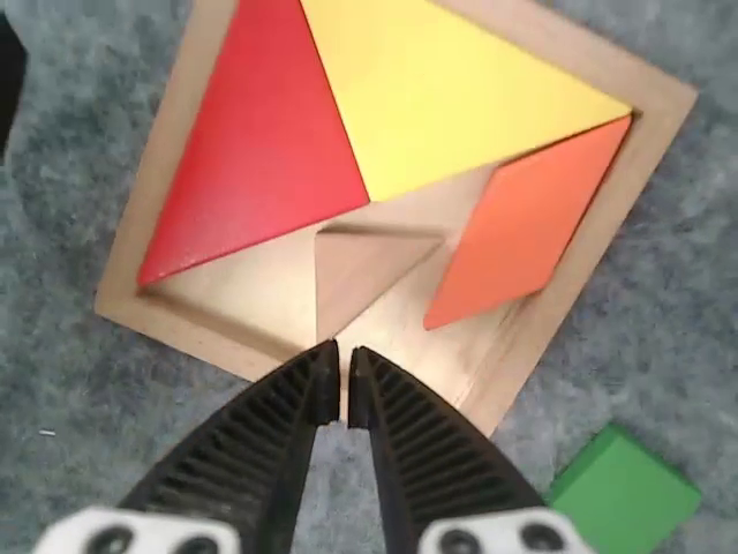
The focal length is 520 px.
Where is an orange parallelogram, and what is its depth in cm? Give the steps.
Position in the image: (525, 225)
Opposite edges: (479, 198), (567, 245)
Span in the image = √((567 − 479)² + (245 − 198)²) = 100 px
Actual span ≈ 2.7 cm
Depth = focal length × actual span ÷ span in the image = 520 × 2.7 ÷ 100 = 14.0 cm
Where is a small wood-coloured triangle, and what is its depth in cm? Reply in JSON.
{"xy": [363, 260], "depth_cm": 14.4}
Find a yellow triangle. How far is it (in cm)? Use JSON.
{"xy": [450, 94], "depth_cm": 12.8}
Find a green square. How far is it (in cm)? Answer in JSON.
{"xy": [623, 491], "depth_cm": 15.7}
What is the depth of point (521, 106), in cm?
12.9
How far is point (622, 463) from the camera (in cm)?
15.5
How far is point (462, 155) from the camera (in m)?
0.132
